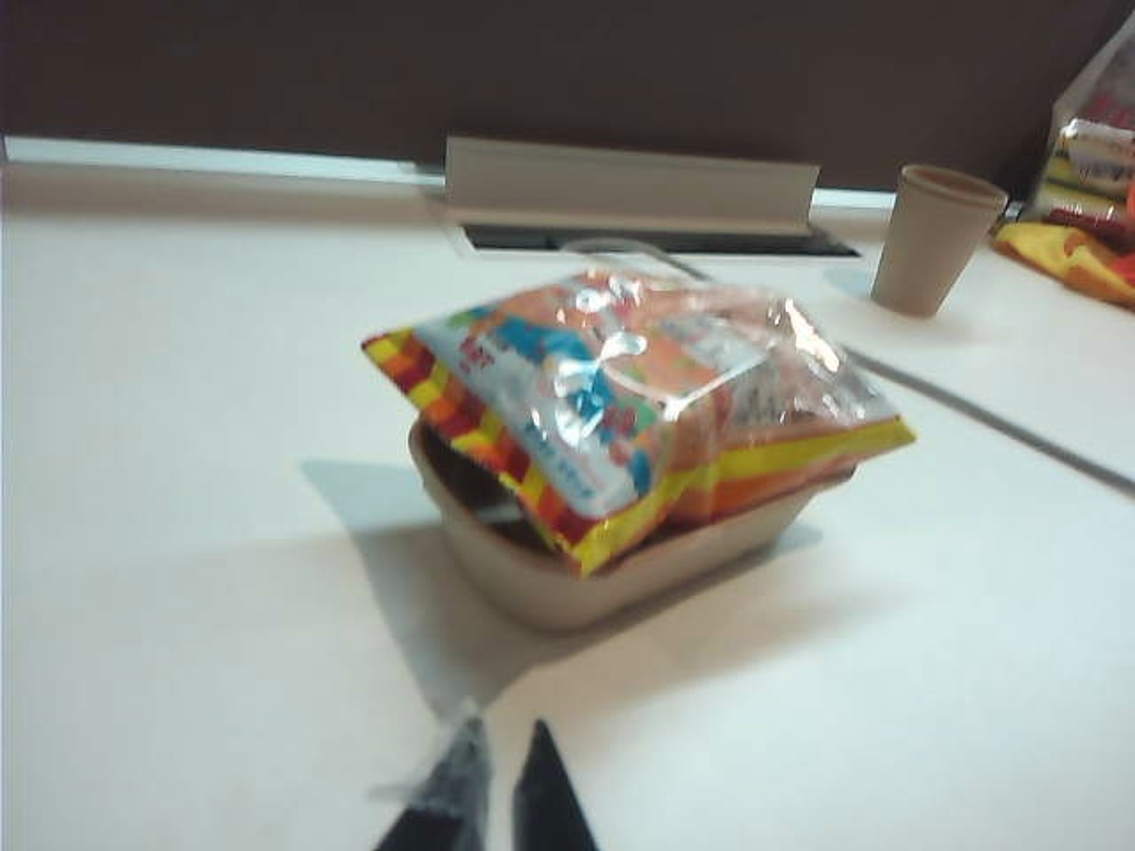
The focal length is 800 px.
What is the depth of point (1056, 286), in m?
0.779
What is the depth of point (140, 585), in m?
0.282
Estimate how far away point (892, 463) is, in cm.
44.2
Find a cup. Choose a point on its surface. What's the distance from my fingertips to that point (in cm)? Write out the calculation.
Where the fingertips would meet: pixel (504, 750), depth ≈ 9.5 cm
Cup: pixel (947, 211), depth ≈ 58.9 cm
Forward = object depth - fingertip depth = 58.9 - 9.5 = 49.4 cm
Right of the fingertips ≈ 27.5 cm
Down from the fingertips ≈ -19.5 cm
Straight-line distance = sqrt(forward^2 + right^2 + down^2) = sqrt(49.4^2 + 27.5^2 + (-19.5)^2) = 59.8 cm
